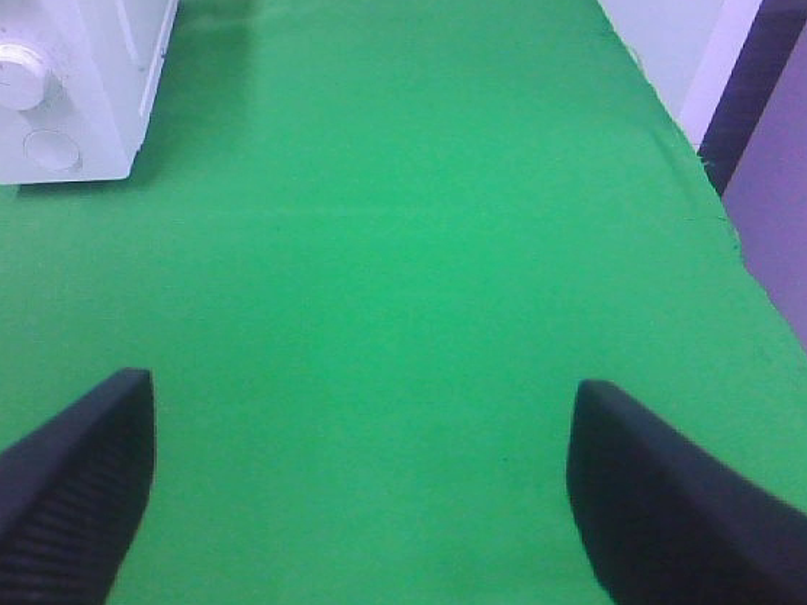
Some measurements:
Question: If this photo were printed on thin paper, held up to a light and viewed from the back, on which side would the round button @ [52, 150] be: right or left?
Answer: Right.

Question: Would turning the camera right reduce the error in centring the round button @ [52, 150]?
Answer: No.

